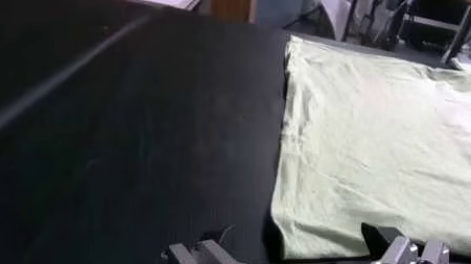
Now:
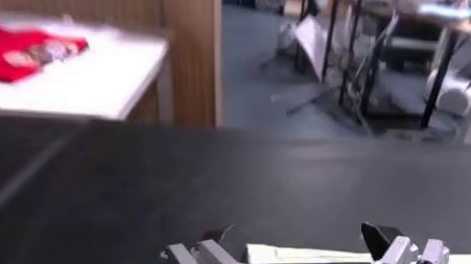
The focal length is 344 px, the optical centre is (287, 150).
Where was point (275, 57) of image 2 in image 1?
[298, 20]
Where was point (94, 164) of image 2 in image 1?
[174, 29]
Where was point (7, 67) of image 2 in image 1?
out of view
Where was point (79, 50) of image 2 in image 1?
out of view
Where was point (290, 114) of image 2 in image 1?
hidden
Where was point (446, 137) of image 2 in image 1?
hidden
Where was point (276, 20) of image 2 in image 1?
out of view
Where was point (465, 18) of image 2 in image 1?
out of view
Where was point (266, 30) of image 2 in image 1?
out of view
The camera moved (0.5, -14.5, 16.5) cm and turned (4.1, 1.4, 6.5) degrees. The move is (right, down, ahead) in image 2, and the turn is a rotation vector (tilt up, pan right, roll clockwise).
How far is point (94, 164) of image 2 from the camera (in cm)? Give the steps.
In image 1: (174, 29)
Lens distortion: small
Without the rotation = (174, 29) rotated by (-4.1, -1.4, -6.5) degrees = (156, 69)
Parallax in y = 69 - 164 = -95 px
Pixels from centre = 69 - 150 = -81 px
Depth = (focal length · move down - pixels from centre · move ahead) / parallax = (344 · (-14.5) - (-81) · 16.5) / (-95) = (-4988 - (-1336.5)) / (-95) = -3651.5 / (-95) = 38.4 cm
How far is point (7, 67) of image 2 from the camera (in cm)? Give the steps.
In image 1: out of view, so can't triangulate
Depth ≈ 54.3 cm
